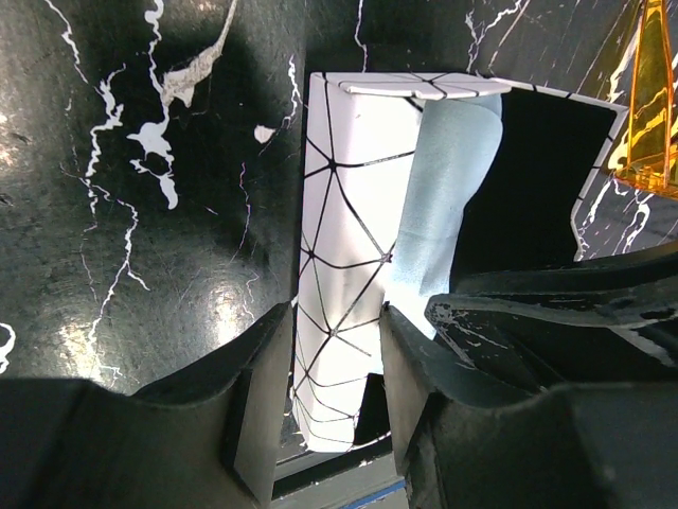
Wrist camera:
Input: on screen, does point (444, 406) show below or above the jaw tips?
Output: Point (444, 406) appears below the jaw tips in the frame.
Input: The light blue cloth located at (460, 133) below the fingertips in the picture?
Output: No.
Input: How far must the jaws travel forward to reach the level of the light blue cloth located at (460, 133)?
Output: Approximately 4.6 centimetres.
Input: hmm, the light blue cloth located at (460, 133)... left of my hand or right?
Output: From what I can see, right.
